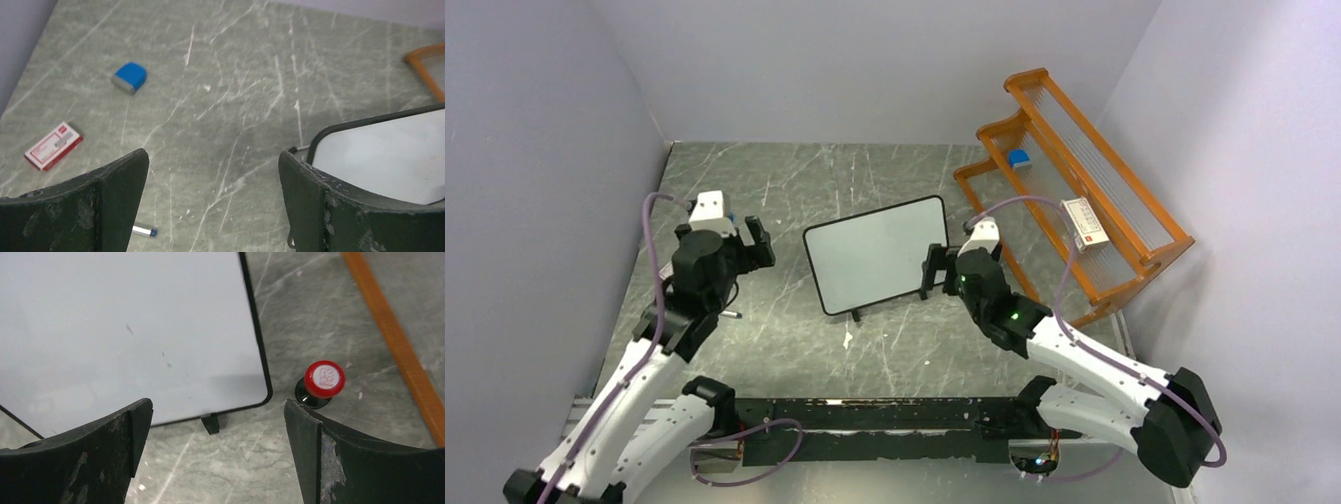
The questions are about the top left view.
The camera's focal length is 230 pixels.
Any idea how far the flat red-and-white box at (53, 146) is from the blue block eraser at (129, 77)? Estimated: 158 mm.
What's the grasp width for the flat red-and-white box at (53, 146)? Somewhere near 42 mm.
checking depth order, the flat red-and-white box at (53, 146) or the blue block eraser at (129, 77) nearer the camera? The flat red-and-white box is closest.
